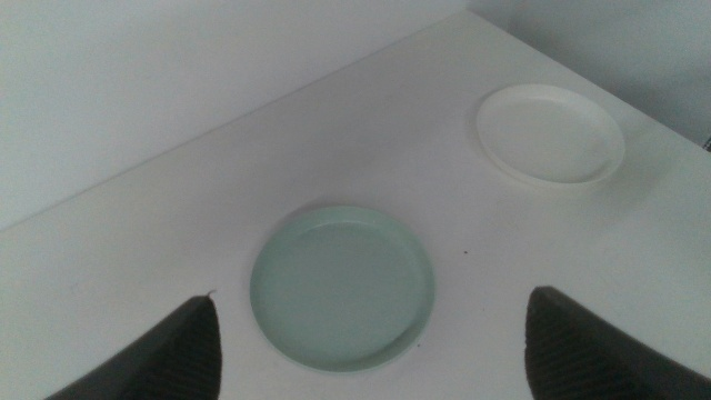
- Would you mind estimating how wide the green bowl at (341, 286) is? Answer in m. Return JSON.
- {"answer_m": 0.191}
- Is it the green bowl at (341, 286) or the white bowl at (548, 135) that's farther from the camera? Return JSON.
- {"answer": "white bowl"}
- Not the length, the width: how wide is the white bowl at (548, 135)? Answer in m. Return JSON.
- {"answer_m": 0.188}
